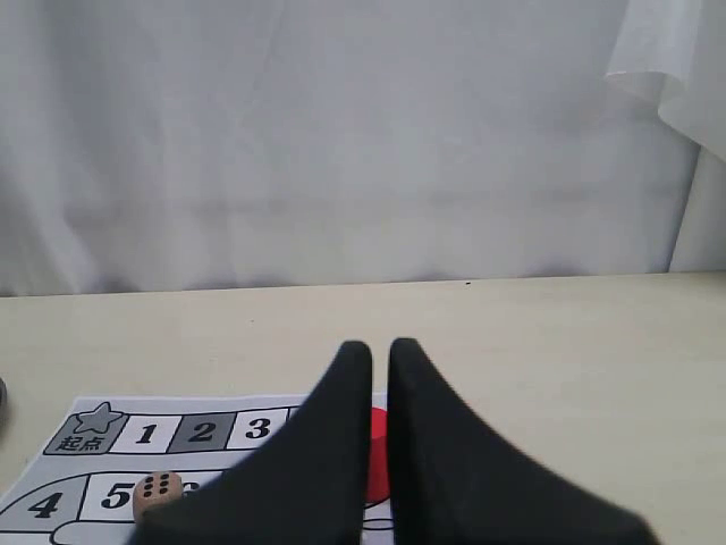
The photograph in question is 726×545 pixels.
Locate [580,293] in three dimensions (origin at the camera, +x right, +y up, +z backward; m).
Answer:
(0.269, -0.053, -0.692)

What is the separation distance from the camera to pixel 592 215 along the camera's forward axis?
71.4 cm

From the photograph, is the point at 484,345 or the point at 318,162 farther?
the point at 318,162

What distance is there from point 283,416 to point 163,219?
1.112 ft

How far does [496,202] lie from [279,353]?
0.33 m

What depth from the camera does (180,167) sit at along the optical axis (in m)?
0.68

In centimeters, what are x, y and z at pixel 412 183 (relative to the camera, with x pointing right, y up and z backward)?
(6.3, 8.3, -69.2)

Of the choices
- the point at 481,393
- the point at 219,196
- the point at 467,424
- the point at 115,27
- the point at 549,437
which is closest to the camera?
the point at 467,424

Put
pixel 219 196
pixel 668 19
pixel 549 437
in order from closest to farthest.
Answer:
pixel 549 437
pixel 668 19
pixel 219 196

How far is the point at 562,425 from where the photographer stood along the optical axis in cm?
46.5

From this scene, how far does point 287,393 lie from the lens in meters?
0.52

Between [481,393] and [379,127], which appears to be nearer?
[481,393]

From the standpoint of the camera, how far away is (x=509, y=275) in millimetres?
742

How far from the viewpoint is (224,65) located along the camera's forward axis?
0.64 m

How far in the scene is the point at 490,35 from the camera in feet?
2.06

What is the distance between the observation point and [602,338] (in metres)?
0.59

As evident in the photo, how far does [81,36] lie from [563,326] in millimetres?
618

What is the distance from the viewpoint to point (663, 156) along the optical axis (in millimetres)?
688

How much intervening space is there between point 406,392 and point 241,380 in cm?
47.3

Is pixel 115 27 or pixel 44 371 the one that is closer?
pixel 44 371

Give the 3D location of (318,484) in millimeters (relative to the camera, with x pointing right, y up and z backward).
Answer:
(-5, -27, -64)

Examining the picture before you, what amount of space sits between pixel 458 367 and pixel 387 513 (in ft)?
0.62

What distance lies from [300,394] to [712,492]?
1.075 feet
